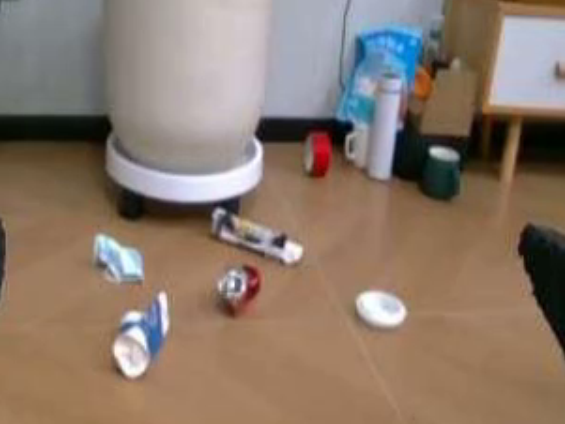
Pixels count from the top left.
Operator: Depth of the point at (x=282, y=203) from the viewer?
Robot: 156.0 cm
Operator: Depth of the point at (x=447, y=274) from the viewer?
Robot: 137.4 cm
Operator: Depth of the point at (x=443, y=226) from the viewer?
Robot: 157.6 cm
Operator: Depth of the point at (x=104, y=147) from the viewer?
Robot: 174.7 cm
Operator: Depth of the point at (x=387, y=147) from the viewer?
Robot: 175.0 cm
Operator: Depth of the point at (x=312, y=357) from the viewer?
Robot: 106.7 cm
